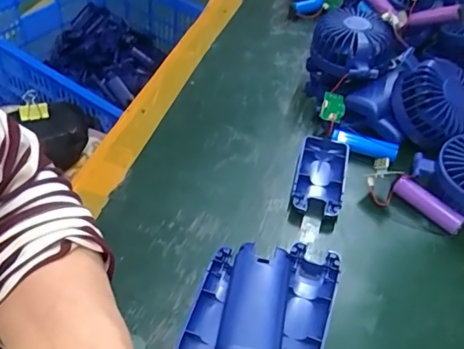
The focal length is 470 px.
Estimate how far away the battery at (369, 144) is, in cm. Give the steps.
Edge pixels: (331, 135), (397, 154)
True span ≈ 6.8 cm
Span in the image = √((397 − 331)² + (154 − 135)²) = 69 px
Depth = focal length × true span ÷ span in the image = 470 × 6.8 ÷ 69 = 46.3 cm
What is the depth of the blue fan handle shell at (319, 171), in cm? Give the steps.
Edge pixels: (315, 136), (303, 213)
True span ≈ 7.2 cm
Span in the image = √((315 − 303)² + (213 − 136)²) = 78 px
Depth = focal length × true span ÷ span in the image = 470 × 7.2 ÷ 78 = 43.4 cm
